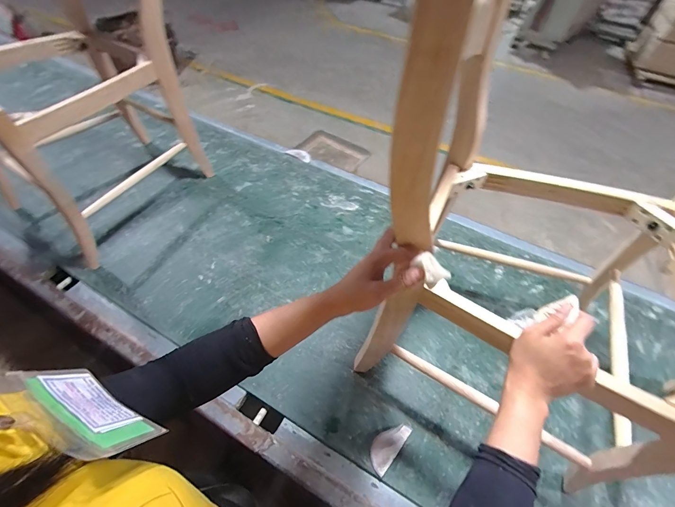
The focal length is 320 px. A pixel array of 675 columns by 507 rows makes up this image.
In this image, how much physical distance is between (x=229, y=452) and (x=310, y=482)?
57.0 centimetres

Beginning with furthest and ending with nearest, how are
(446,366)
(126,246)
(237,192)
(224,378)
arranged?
(237,192)
(126,246)
(446,366)
(224,378)

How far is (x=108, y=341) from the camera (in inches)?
32.82

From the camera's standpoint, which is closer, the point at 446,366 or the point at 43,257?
the point at 446,366

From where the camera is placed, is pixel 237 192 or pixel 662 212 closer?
pixel 662 212

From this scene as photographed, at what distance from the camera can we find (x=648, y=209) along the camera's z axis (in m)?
0.612

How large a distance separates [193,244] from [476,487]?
96.4 cm

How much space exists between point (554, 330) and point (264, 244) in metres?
0.815

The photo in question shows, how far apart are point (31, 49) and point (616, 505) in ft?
6.539

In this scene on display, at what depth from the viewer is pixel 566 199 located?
0.680 m

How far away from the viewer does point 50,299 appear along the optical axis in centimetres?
93.4

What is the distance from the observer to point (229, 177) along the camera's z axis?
1.226m

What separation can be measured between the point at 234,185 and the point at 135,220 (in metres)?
0.353

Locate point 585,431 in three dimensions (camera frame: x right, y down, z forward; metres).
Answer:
(0.582, 0.418, 0.751)

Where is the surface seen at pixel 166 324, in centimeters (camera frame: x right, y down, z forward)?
(-45.9, 19.0, 86.0)

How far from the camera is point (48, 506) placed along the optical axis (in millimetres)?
194

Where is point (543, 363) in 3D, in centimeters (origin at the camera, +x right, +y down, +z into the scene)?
(25.0, 13.3, 38.8)

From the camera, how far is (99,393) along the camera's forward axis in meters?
0.274

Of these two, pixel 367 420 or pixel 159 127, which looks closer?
pixel 367 420

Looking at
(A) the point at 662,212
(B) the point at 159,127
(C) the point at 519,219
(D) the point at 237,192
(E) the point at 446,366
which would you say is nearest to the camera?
(A) the point at 662,212

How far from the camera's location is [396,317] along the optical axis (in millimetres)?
548

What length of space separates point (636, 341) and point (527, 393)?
81.2 cm

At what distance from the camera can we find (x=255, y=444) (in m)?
0.692
